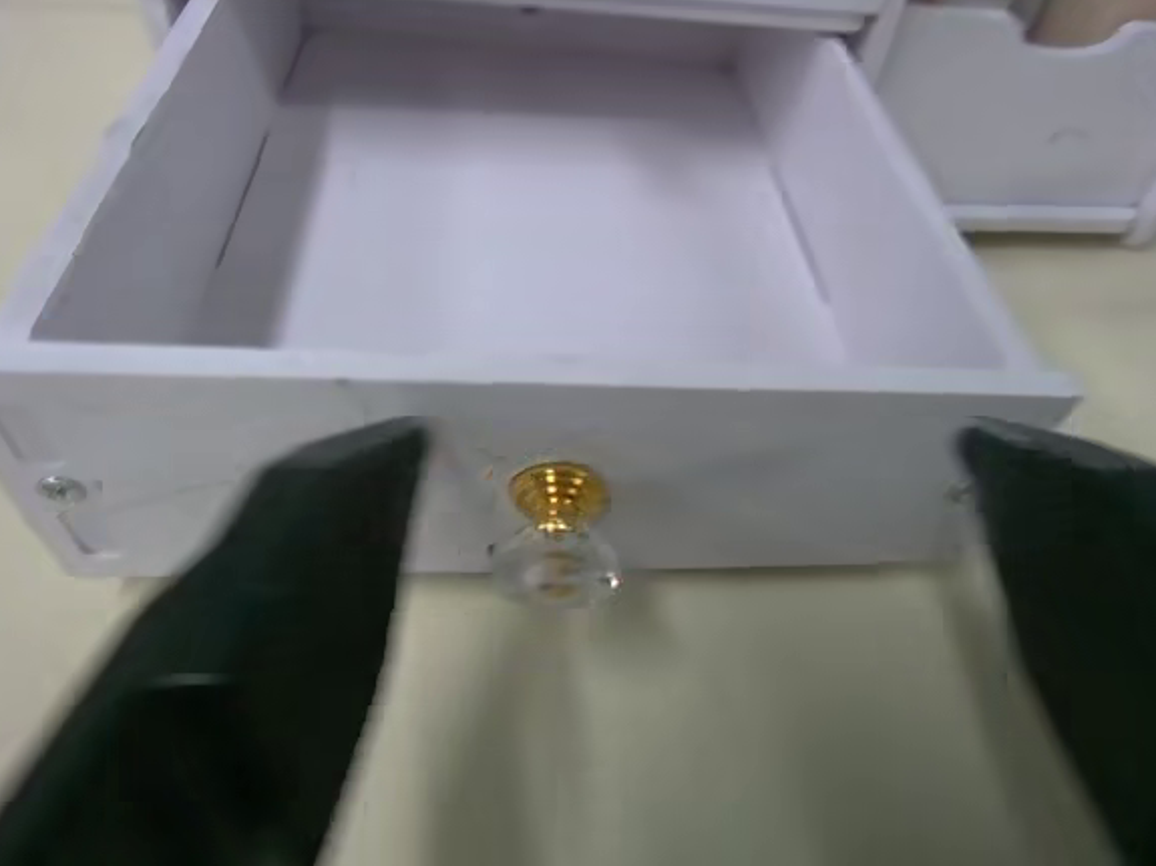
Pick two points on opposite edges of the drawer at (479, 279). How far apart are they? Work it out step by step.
Physical size: about 14.1 cm
Edges: (20, 282), (983, 276)
Apparent size = sqrt((983 - 20)^2 + (282 - 276)^2) = 963 px
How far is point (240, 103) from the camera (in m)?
0.178
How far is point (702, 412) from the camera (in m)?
0.105
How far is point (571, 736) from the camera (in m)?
0.127
